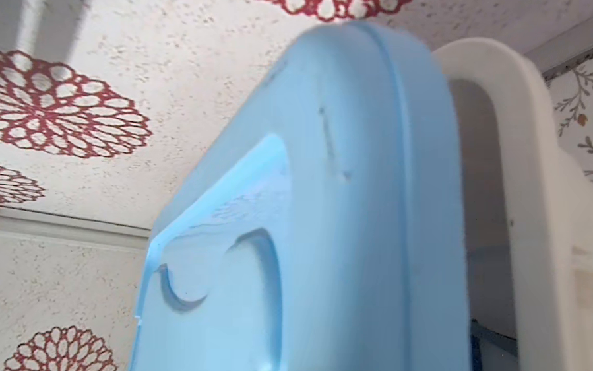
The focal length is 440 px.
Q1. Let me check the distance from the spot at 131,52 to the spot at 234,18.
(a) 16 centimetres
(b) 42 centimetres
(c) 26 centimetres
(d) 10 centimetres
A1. (d) 10 centimetres

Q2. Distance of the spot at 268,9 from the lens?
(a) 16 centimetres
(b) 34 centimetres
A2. (b) 34 centimetres

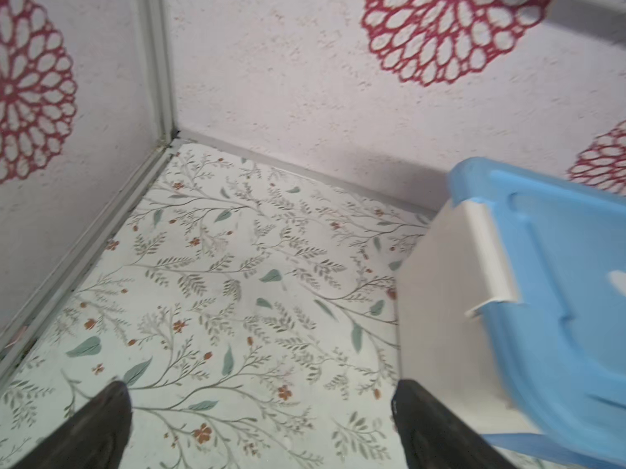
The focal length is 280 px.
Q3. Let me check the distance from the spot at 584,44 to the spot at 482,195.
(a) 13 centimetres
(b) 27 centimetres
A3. (b) 27 centimetres

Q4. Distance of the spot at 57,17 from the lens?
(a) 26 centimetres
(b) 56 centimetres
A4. (a) 26 centimetres

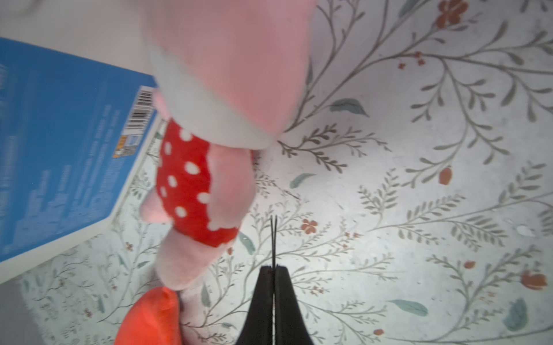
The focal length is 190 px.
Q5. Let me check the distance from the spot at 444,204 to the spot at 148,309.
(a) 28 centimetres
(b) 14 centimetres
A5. (a) 28 centimetres

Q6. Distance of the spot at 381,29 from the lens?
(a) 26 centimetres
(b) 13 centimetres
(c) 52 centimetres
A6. (b) 13 centimetres

